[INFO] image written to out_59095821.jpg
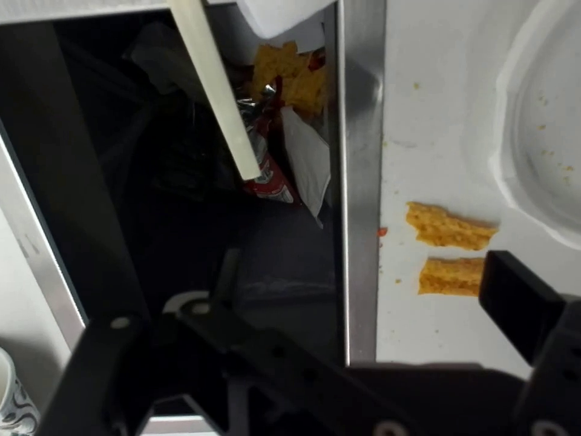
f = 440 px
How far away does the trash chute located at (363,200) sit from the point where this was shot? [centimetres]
21.7cm
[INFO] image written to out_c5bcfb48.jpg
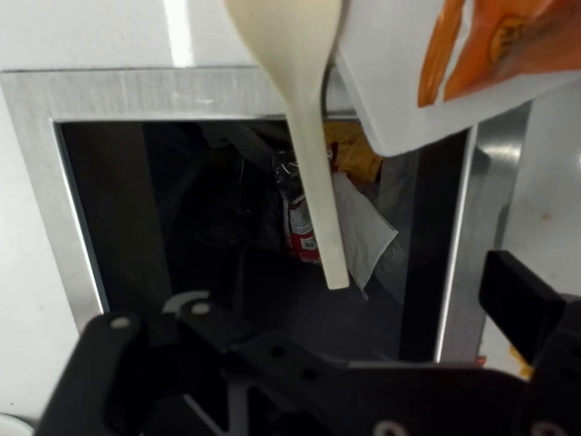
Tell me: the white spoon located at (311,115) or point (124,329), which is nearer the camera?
point (124,329)
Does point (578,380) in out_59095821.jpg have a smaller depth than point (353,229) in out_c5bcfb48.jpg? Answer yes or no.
yes
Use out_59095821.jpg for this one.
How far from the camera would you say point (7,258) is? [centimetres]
23.3cm
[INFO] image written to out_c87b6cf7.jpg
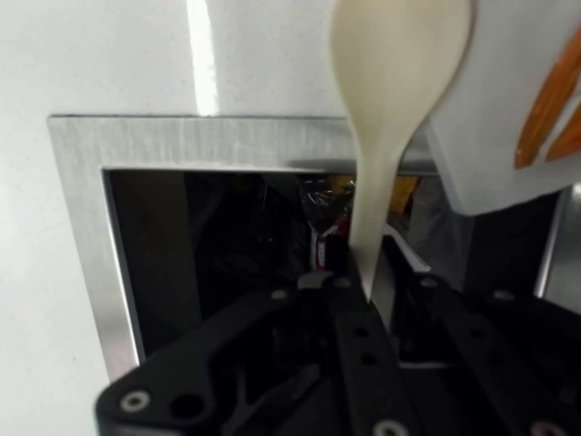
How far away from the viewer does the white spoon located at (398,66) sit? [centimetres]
12.6cm
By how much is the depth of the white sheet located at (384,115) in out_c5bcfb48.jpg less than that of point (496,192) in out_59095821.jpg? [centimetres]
5.9cm
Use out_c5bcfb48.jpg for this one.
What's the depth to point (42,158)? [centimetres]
17.2cm
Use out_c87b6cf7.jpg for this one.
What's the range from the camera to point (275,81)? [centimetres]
13.8cm
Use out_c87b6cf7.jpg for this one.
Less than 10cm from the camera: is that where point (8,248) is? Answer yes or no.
no
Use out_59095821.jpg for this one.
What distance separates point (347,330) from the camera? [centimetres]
25.9cm
